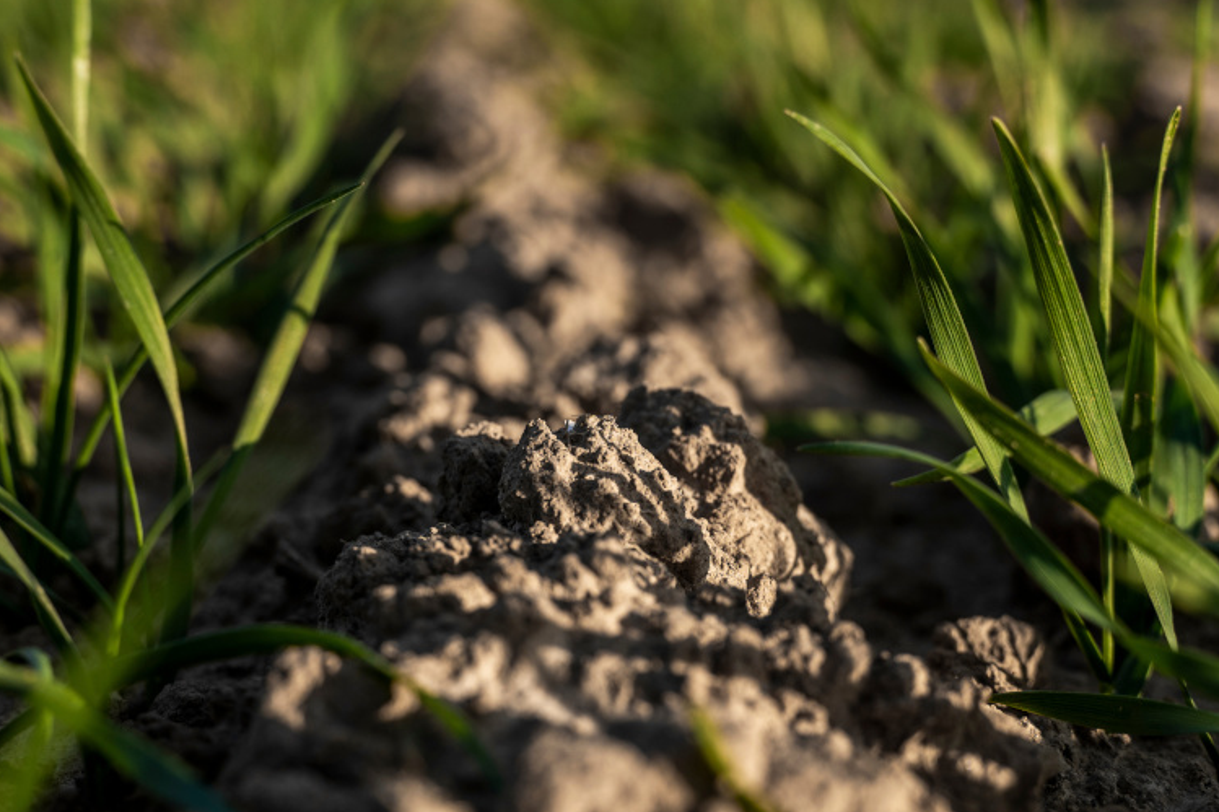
Can you estimate how wide the broad green leaf seen at column 1079, row 350 actually is?
Answer:
0.7 centimeters
camera to the broad green leaf seen at column 1079, row 350 distance pls
Answer:
25.4 centimeters
